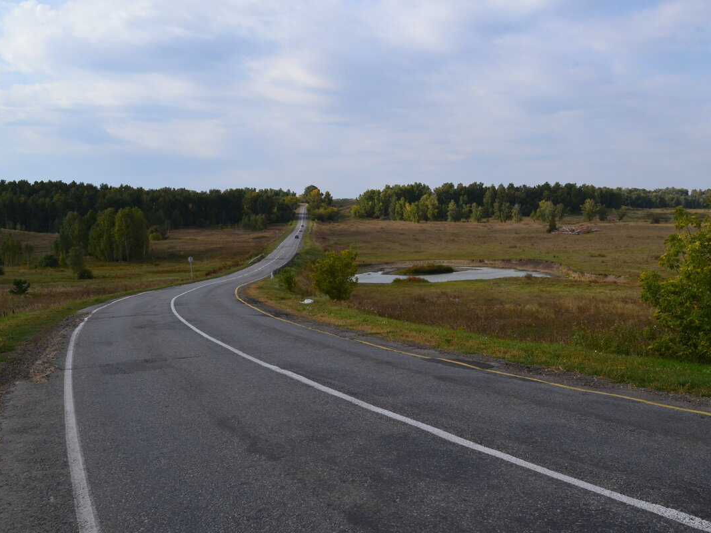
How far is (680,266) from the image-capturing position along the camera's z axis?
14.1m

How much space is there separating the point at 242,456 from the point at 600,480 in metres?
4.07

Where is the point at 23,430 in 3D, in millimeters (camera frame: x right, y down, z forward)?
(-5088, 2512, 7732)

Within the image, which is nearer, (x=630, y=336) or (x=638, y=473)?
(x=638, y=473)

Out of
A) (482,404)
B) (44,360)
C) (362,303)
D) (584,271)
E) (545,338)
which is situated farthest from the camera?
(584,271)

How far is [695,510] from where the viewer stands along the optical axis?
458 centimetres

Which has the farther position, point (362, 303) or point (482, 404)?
point (362, 303)

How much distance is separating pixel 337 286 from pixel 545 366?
2327cm

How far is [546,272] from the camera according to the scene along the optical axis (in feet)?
204

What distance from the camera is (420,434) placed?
681 centimetres

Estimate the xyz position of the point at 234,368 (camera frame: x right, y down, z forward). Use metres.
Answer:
(-2.74, 2.32, 11.41)

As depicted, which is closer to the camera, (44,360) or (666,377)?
(666,377)

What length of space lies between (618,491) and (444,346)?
9.20m

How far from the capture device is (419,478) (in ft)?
17.9

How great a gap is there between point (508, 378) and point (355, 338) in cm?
647

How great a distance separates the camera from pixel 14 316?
24.4 meters

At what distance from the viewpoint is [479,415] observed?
7.56 m

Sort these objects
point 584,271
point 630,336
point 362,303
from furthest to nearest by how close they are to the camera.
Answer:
1. point 584,271
2. point 362,303
3. point 630,336

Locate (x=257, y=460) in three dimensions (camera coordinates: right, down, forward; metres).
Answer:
(-1.19, 2.35, 6.11)

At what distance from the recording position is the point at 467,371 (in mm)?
10808

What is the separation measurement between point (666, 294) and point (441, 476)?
454 inches

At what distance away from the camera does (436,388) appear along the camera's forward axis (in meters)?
9.29

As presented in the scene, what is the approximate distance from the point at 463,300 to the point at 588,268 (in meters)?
26.5
